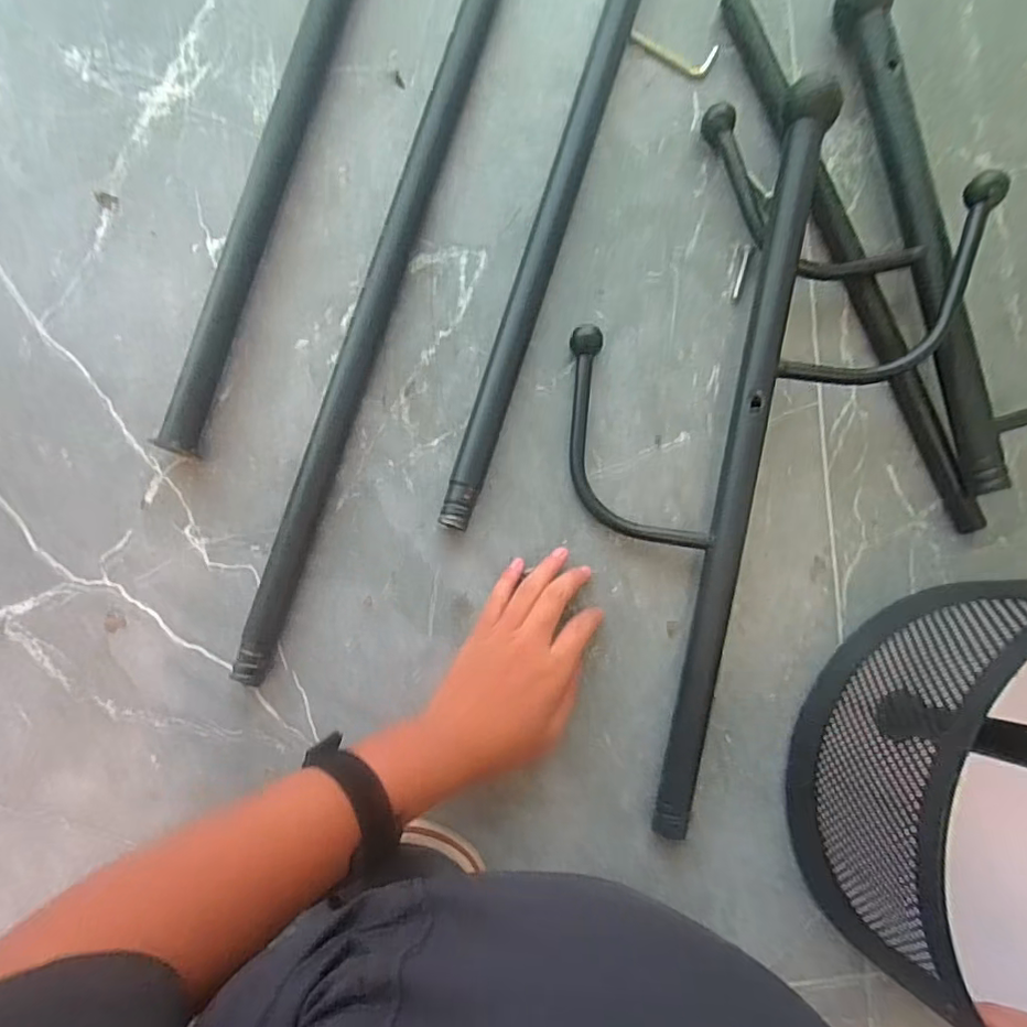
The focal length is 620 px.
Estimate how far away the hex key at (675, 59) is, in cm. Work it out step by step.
Opposite edges: (629, 40), (718, 56)
Actual span: about 6.9 cm
Span in the image = sqrt((718 - 629)^2 + (56 - 40)^2) = 90 px
Depth = focal length * actual span / span in the image = 620 * 6.9 / 90 = 47.5 cm
